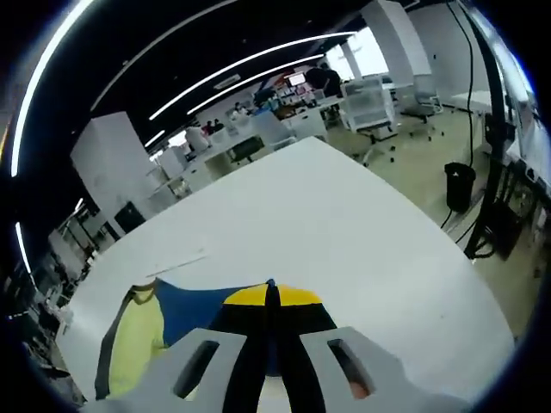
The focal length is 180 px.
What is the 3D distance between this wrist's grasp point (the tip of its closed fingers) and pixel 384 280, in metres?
0.161

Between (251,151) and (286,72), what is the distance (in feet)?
11.771

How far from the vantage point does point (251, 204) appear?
1.793 feet

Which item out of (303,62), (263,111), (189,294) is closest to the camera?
(189,294)

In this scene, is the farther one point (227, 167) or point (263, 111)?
point (227, 167)

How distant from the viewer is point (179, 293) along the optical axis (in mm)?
340

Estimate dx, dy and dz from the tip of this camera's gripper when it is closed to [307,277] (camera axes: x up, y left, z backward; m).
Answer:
(-0.054, -0.043, -0.135)

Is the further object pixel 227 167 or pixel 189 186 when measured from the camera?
pixel 227 167

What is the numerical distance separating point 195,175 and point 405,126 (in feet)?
11.106

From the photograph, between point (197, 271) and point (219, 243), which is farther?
point (219, 243)

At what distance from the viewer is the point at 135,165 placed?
251.7cm

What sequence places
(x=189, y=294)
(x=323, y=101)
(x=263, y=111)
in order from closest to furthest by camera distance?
(x=189, y=294) < (x=263, y=111) < (x=323, y=101)

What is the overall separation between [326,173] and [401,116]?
3.585 meters

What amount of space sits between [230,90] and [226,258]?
225.63 inches

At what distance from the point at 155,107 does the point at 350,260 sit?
205.78 inches

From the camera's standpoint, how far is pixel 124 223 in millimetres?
2167

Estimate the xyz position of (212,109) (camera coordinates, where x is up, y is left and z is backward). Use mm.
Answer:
(3052, 1901, -4953)

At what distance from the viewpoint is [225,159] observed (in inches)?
114.56

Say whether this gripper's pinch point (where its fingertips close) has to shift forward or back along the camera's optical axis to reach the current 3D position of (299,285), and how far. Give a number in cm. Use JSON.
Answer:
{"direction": "forward", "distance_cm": 13.0}

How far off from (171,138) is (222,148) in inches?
128.26

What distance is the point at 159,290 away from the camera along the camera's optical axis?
36.7 centimetres

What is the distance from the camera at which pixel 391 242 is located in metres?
0.236

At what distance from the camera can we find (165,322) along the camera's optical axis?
0.272 m

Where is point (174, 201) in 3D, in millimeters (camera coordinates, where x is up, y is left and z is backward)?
(87, 1821, -3042)

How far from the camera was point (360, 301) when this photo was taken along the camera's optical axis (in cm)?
19.2

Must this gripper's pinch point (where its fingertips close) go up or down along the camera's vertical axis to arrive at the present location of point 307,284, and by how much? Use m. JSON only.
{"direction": "down", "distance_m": 0.062}

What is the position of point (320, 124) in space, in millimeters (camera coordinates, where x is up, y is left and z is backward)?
(1006, -588, -2020)
